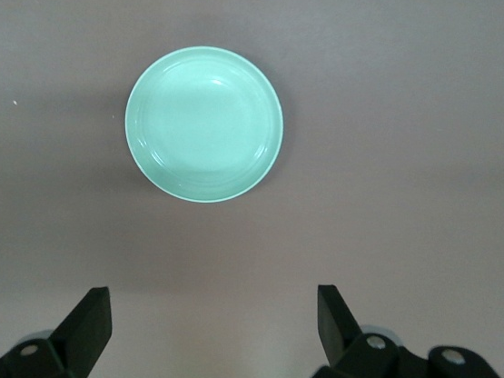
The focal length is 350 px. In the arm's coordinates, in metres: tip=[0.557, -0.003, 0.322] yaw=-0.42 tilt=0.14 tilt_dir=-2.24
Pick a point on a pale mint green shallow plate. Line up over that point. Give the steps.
Pale mint green shallow plate: at (203, 122)
Going straight down, the gripper lands at: (234, 148)
Error right in the picture ≈ -0.040 m
Error up in the picture ≈ 0.036 m
Picture right, in the arm's axes = (cos(yaw), sin(yaw)) = (cos(-0.42), sin(-0.42)) = (0.913, -0.408)
Picture up, in the arm's axes = (-sin(yaw), cos(yaw)) = (0.408, 0.913)
Move = error right × picture right + error up × picture up = -0.040 × (0.913, -0.408) + 0.036 × (0.408, 0.913) = (-0.022, 0.049) m
Goal = tip + move = (0.557, -0.003) + (-0.022, 0.049) = (0.535, 0.046) m
Length of the move = √((-0.022)² + 0.049²) = 0.054 m
Already lined up (within 0.02 m)? 0.054 ≥ 0.02, so no
